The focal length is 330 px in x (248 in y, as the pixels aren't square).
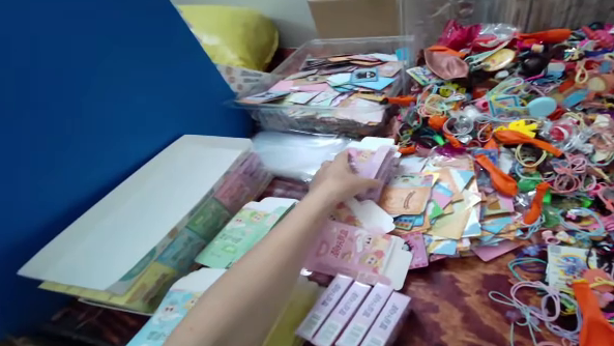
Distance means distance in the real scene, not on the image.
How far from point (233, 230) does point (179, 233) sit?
0.221ft

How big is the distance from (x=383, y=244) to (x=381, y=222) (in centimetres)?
4.0

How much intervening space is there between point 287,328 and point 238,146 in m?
0.37

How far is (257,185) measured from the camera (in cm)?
61.9

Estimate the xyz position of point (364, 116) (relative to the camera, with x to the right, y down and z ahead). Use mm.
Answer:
(115, -148, 634)

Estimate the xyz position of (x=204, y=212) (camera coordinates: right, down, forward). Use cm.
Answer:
(-14.4, 7.7, 51.8)

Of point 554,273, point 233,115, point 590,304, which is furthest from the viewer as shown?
point 233,115

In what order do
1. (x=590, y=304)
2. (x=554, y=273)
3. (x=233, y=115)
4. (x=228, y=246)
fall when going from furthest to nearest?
(x=233, y=115) → (x=228, y=246) → (x=554, y=273) → (x=590, y=304)

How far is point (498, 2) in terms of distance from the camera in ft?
1.84

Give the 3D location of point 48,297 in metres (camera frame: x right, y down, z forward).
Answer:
(-0.366, 0.241, 0.560)

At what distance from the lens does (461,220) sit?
405mm

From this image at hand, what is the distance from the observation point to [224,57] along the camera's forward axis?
0.94m

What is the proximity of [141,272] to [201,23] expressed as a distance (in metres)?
0.89

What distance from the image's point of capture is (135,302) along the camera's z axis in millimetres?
439

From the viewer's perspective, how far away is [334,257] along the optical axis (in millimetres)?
419

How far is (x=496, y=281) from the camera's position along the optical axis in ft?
1.24

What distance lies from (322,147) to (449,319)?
47.4 centimetres

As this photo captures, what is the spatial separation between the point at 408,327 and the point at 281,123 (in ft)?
1.87

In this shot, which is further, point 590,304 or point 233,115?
point 233,115

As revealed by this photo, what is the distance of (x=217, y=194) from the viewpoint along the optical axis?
0.54 meters

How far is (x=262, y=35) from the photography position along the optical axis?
3.523 feet

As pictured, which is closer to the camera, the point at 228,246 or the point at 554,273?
the point at 554,273
